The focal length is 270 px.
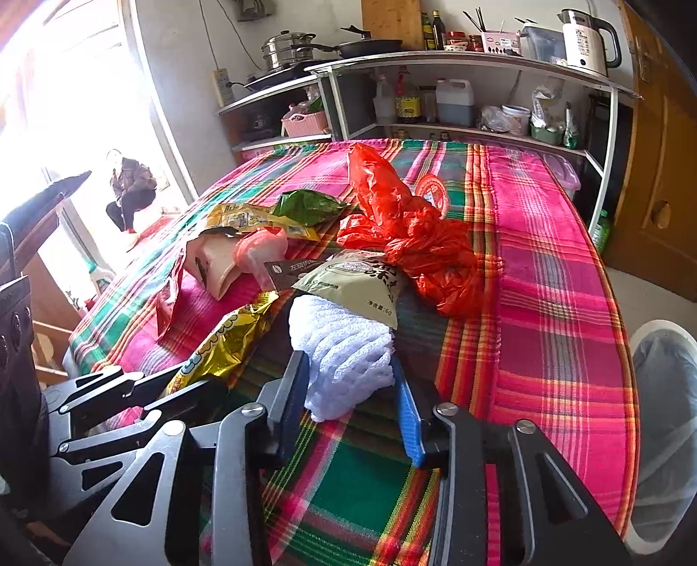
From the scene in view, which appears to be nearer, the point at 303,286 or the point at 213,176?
the point at 303,286

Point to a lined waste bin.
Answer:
(666,413)

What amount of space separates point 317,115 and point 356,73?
305 millimetres

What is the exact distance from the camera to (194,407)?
0.377 feet

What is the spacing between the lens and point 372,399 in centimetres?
12.9

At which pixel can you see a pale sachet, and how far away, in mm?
[357, 278], 138 mm

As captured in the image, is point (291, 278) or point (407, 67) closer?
point (291, 278)

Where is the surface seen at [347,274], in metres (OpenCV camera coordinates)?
(0.001, -0.010, 0.141)

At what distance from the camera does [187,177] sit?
113.3cm

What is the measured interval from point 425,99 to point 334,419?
126.0cm

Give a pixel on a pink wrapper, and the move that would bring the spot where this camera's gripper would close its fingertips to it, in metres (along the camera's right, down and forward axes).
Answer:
[257,252], offset (-0.066, -0.066, 0.059)

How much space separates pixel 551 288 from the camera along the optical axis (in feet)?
0.491

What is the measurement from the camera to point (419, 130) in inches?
41.58

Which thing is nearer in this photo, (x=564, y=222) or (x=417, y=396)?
(x=417, y=396)

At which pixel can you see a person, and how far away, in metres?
(130,191), 1.606 metres

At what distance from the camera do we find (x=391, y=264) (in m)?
0.153

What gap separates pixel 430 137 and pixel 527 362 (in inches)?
48.88

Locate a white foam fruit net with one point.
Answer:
(340, 340)

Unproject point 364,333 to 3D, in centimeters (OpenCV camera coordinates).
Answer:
(0.8, 1.7, 11.2)

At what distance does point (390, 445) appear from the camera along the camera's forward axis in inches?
4.34

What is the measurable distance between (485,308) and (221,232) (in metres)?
0.220

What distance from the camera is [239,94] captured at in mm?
1057
